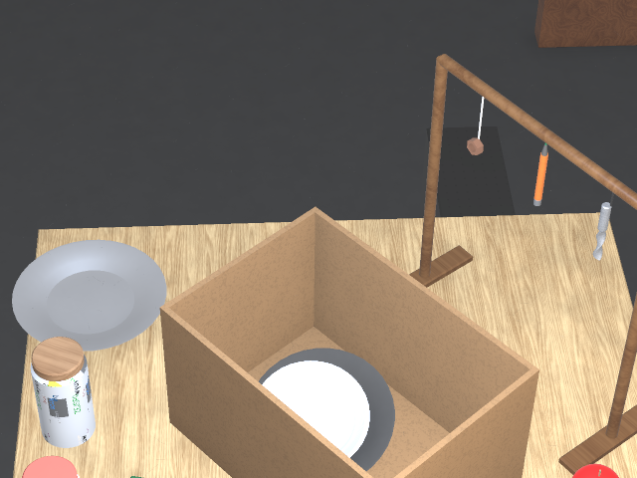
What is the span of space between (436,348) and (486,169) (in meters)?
1.451

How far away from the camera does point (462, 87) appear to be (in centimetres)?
402.4

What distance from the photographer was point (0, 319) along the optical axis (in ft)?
11.272

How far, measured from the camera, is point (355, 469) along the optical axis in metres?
1.740

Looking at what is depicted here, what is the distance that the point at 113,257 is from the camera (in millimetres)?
2263

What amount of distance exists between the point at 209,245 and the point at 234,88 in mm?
1756

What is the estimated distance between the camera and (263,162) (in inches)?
149.97

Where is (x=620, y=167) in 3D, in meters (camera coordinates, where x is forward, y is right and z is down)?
(3.811, 0.729, -0.172)

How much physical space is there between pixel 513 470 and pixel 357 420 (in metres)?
0.204

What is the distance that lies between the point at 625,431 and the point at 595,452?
5.5 centimetres

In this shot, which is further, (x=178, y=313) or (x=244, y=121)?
(x=244, y=121)

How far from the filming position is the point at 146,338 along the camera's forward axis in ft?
7.118

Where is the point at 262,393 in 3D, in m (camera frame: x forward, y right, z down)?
(1.818, -0.065, 0.178)

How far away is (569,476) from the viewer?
6.592 ft

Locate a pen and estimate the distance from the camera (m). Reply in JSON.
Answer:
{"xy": [540, 176], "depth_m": 1.913}

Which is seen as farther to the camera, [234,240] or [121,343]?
[234,240]

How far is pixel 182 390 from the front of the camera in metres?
1.983

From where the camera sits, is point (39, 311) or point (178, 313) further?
point (39, 311)
